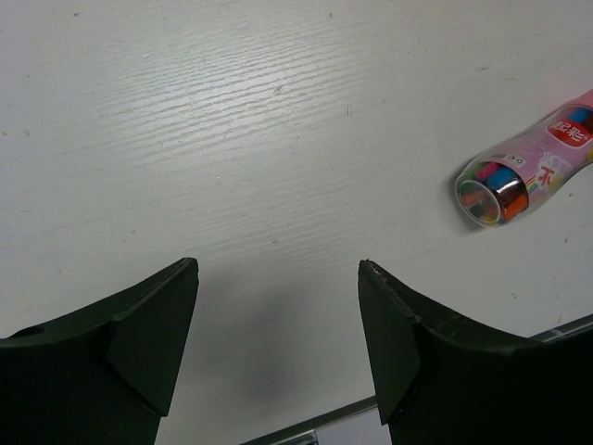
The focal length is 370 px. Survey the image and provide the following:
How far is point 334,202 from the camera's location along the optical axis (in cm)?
24.6

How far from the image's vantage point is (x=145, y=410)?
0.325ft

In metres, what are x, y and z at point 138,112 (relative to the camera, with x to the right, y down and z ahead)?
(-0.092, -0.069, 0.219)

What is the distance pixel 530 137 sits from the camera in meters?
0.23

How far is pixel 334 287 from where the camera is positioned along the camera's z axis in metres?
0.25

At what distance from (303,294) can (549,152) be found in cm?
18.0

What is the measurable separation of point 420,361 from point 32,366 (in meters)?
0.07

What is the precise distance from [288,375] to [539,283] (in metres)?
0.21

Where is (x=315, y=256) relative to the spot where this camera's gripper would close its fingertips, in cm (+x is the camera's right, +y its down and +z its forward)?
(2.3, 0.4, 9.8)

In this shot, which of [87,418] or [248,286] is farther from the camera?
[248,286]

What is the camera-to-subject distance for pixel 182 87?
222mm

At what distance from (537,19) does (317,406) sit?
1.045ft

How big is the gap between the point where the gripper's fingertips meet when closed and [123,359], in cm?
7.4

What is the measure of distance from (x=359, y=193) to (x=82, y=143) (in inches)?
6.94

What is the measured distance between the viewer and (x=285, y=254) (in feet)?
0.80

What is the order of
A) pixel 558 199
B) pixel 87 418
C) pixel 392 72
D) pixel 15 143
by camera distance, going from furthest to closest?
pixel 558 199 → pixel 392 72 → pixel 15 143 → pixel 87 418

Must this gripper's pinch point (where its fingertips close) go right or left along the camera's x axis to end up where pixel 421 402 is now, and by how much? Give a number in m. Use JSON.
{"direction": "right", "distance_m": 0.034}

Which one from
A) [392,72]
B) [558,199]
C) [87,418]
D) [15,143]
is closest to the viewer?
[87,418]

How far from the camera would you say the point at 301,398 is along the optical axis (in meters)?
0.26

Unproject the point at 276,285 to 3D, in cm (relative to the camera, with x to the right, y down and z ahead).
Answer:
(-0.9, 4.0, 24.6)

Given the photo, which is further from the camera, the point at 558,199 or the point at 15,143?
the point at 558,199

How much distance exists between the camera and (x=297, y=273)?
247mm

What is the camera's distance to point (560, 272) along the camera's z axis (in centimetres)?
28.3

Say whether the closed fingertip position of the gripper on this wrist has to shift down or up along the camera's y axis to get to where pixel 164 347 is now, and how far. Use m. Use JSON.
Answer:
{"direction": "down", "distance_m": 0.021}

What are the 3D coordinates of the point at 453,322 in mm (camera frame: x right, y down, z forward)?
(38, 22, 83)

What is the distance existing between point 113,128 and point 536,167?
0.26m

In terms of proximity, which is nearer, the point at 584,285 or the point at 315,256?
the point at 315,256
